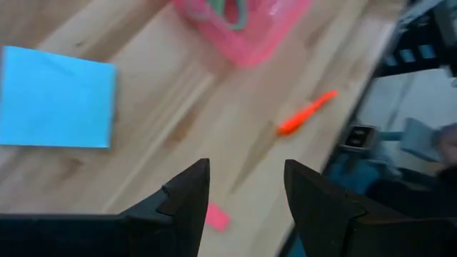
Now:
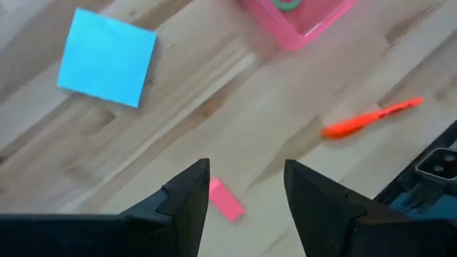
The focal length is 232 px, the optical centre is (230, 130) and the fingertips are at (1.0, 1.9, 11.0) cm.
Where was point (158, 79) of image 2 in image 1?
[123, 114]
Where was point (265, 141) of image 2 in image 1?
[235, 150]
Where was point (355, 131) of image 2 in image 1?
[299, 125]
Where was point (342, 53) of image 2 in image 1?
[280, 62]
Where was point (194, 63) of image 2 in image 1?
[158, 91]
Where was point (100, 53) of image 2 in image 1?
[49, 95]
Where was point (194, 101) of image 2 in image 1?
[165, 128]
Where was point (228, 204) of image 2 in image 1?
[214, 214]
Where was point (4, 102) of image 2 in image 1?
out of view
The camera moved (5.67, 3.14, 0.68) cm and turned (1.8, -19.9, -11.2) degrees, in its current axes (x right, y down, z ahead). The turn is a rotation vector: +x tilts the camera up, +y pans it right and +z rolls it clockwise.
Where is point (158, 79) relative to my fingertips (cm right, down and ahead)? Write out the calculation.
Match in image 1: (123, 114)
Lens distortion: small
Without the rotation = (123, 114) rotated by (-1.8, 19.9, 11.2) degrees = (214, 111)
Disparity in x = 214 − 158 = 56 px
Pixels from centre = 214 − 230 = -16 px
Depth = (focal length × move right − pixels from centre × move ahead) / disparity = (232 × 5.67 − (-16) × 0.68) / 56 = (1315.44 − (-10.88)) / 56 = 1326.32 / 56 = 23.7 cm
Right of the camera = (x − centre x) × depth / focal length = (158 − 230) × 23.7 / 232 = -7.4 cm
Down from the camera = (y − centre y) × depth / focal length = (79 − 130) × 23.7 / 232 = -5.2 cm
Offset = (right, down, depth) − fingertips = (-7.4, -5.2, 23.7) − (1.0, 1.9, 11.0) = (-8.4, -7.1, 12.7) cm
Would closing now pinch that exact spot? no
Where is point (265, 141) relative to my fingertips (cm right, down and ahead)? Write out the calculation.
Match in image 1: (235, 150)
Lens distortion: small
Without the rotation = (235, 150) rotated by (-1.8, 19.9, 11.2) degrees = (314, 168)
Disparity in x = 314 − 265 = 49 px
Pixels from centre = 314 − 230 = 84 px
Depth = (focal length × move right − pixels from centre × move ahead) / disparity = (232 × 5.67 − 84 × 0.68) / 49 = (1315.44 − 57.12) / 49 = 1258.32 / 49 = 25.7 cm
Right of the camera = (x − centre x) × depth / focal length = (265 − 230) × 25.7 / 232 = 3.9 cm
Down from the camera = (y − centre y) × depth / focal length = (141 − 130) × 25.7 / 232 = 1.2 cm
Offset = (right, down, depth) − fingertips = (3.9, 1.2, 25.7) − (1.0, 1.9, 11.0) = (2.9, -0.7, 14.7) cm
Would closing now pinch that exact spot? no
